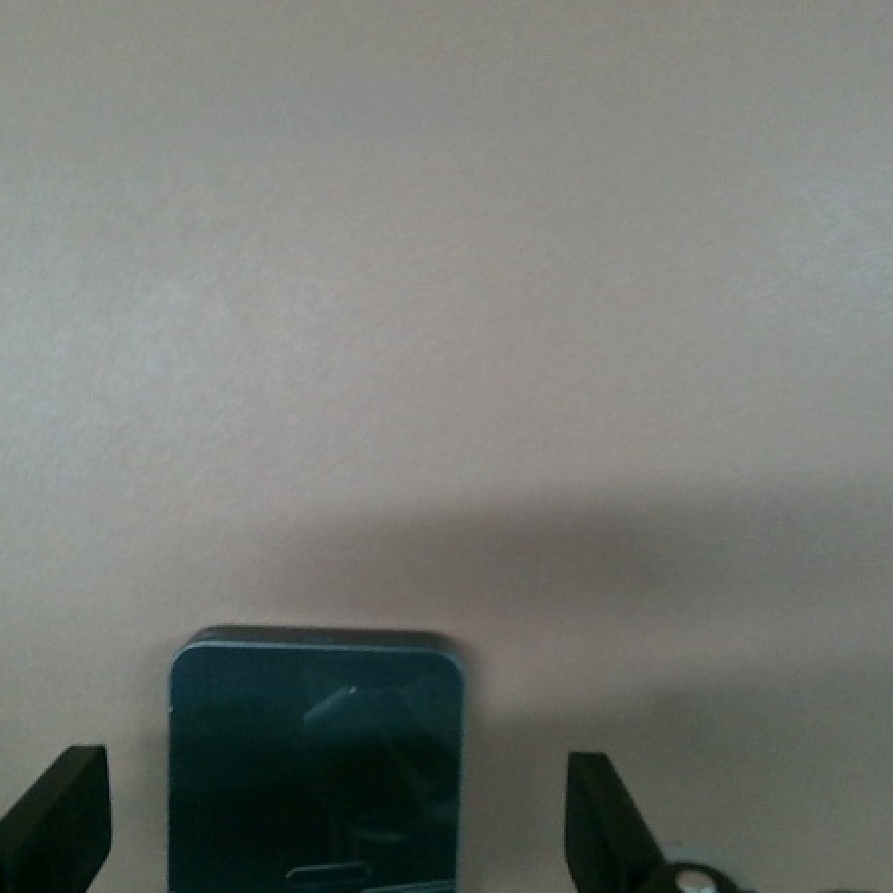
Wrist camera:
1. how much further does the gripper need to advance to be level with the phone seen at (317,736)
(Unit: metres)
0.027
